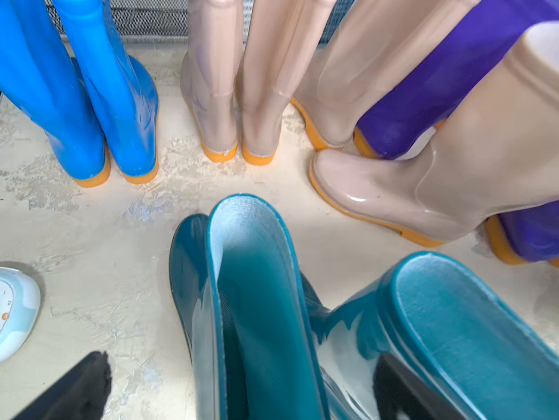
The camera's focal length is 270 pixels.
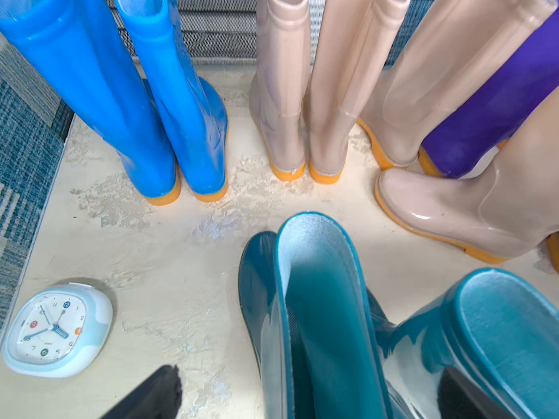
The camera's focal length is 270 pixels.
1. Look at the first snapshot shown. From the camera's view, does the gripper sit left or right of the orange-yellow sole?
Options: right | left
left
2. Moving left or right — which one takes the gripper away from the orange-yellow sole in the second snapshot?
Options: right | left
left
